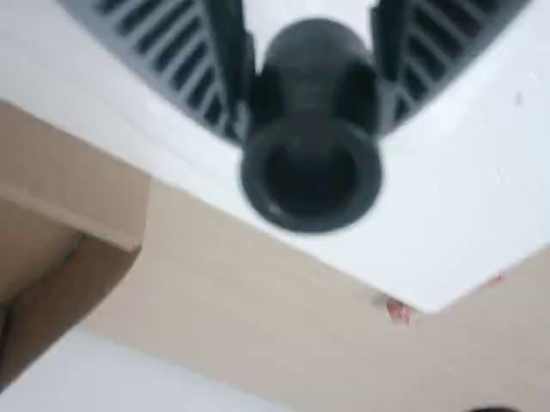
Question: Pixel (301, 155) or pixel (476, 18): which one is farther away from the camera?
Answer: pixel (301, 155)

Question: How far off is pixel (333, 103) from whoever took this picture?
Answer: approximately 11.2 centimetres

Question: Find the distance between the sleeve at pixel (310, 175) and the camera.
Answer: approximately 12.9 centimetres

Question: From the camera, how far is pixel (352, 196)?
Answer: approximately 11.8 centimetres

